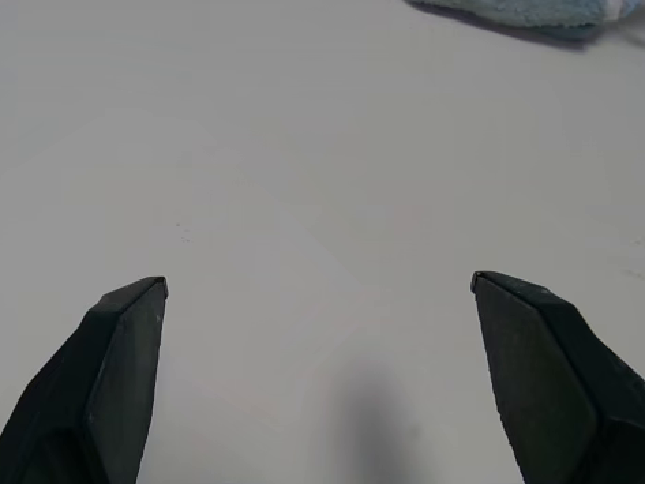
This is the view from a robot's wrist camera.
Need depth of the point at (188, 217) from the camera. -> Around 218 mm
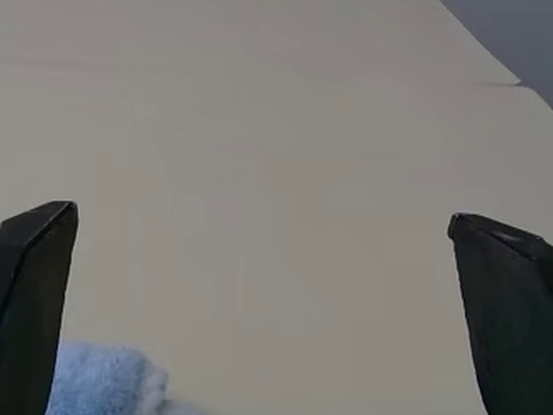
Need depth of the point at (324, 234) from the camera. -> Around 292 mm
